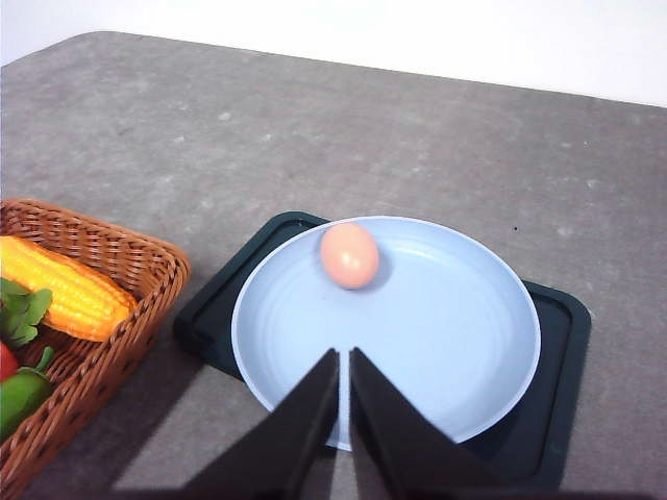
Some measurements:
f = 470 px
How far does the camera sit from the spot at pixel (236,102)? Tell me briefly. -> It's about 61.9 cm away.
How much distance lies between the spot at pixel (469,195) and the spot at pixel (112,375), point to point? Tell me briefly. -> Somewhere around 33.8 cm.
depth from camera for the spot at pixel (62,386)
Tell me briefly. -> The camera is 24.0 cm from the spot at pixel (62,386).
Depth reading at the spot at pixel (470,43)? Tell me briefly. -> 61.7 cm, roughly.
